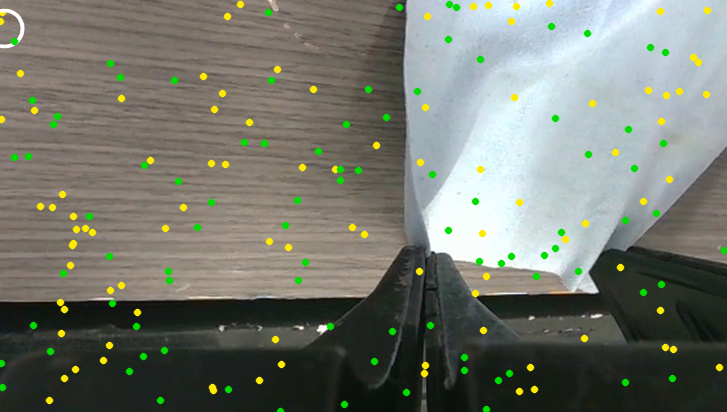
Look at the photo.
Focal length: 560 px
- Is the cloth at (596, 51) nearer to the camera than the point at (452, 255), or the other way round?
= cloth at (596, 51)
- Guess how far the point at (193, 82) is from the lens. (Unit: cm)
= 14
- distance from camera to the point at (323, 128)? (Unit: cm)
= 15
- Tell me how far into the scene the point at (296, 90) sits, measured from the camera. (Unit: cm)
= 14
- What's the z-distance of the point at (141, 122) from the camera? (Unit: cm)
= 14
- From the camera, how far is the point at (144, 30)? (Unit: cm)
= 13
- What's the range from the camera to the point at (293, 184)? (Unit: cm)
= 16
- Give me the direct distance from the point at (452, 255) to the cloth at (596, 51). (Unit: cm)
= 8
